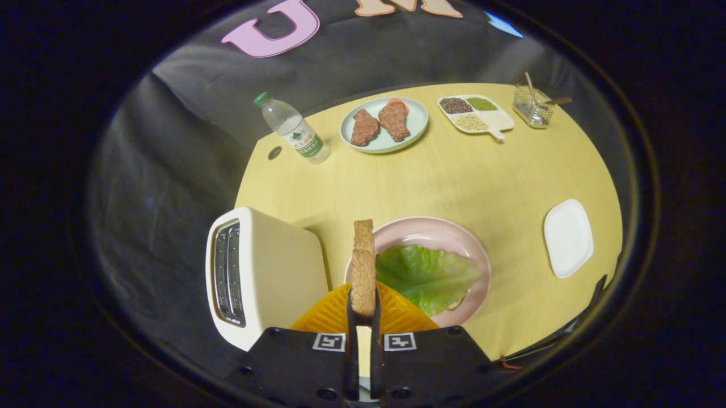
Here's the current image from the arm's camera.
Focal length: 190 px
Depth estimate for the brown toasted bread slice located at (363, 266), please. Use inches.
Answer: approximately 4.5 in
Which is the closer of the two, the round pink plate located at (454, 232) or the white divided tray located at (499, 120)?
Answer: the round pink plate
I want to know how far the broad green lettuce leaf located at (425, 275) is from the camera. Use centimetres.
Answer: approximately 22.7 cm
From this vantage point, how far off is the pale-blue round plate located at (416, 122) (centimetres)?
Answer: approximately 37.0 cm
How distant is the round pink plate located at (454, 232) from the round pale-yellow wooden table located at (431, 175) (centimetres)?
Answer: approximately 13.2 cm
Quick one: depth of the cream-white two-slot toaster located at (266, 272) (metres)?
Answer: approximately 0.170 m
